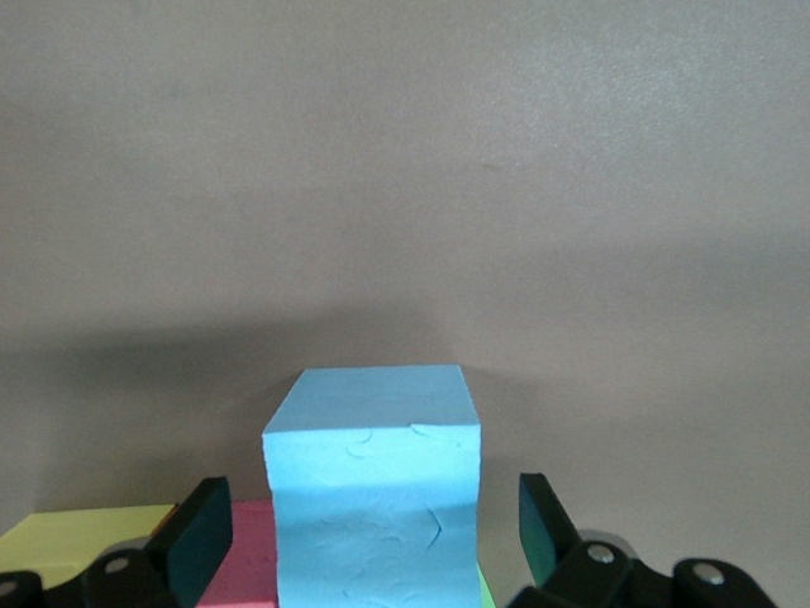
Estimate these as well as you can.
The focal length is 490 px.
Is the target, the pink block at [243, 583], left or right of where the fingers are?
Left.

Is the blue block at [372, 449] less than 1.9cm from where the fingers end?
No.

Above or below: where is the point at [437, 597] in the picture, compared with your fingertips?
Below.

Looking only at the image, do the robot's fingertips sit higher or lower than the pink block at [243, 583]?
Higher.

